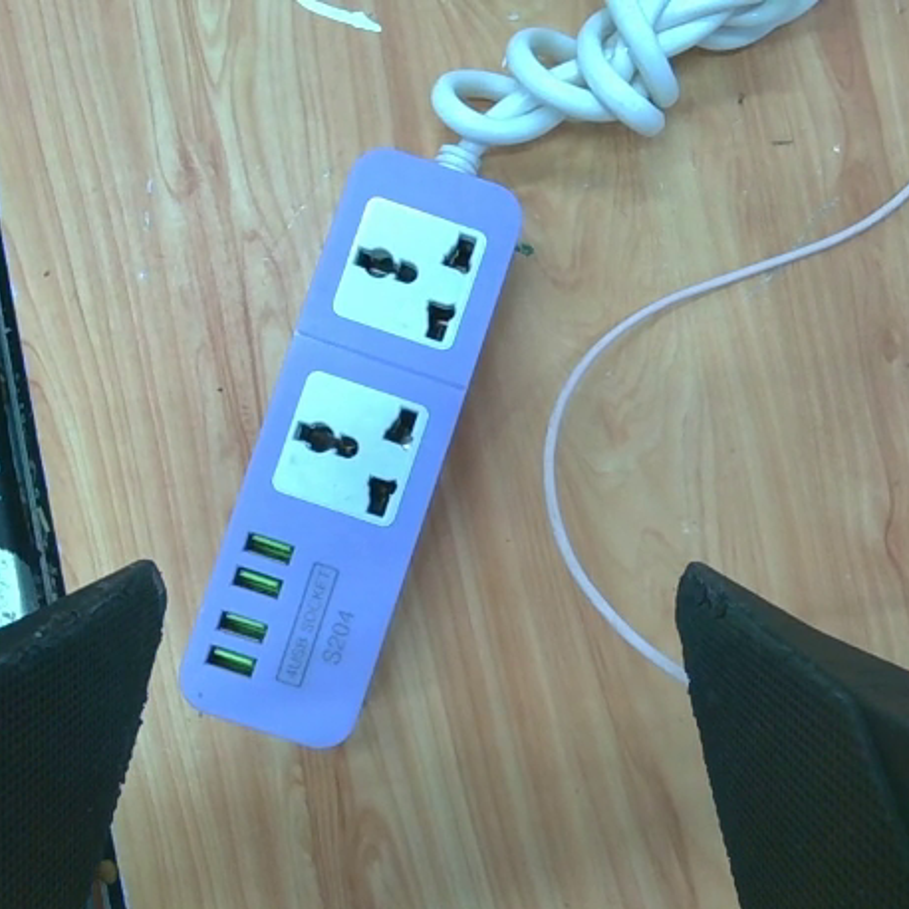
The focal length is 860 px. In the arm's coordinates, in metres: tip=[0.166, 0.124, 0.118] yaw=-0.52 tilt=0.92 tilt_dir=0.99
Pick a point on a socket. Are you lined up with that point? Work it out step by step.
Socket: at (374, 382)
Spot straight below the gripper: (407, 560)
Offset right in the picture ≈ -0.008 m
Offset up in the picture ≈ 0.047 m
Picture right, in the arm's axes = (cos(yaw), sin(yaw)) = (cos(-0.52), sin(-0.52)) = (0.868, -0.497)
Picture up, in the arm's axes = (-sin(yaw), cos(yaw)) = (0.497, 0.868)
Move = offset right × picture right + offset up × picture up = -0.008 × (0.868, -0.497) + 0.047 × (0.497, 0.868) = (0.016, 0.045) m
New position = tip + move = (0.166, 0.124) + (0.016, 0.045) = (0.182, 0.169) m
Length of the move = √(0.016² + 0.045²) = 0.048 m
Lined up (within 0.02 m)? 0.048 ≥ 0.02, so no
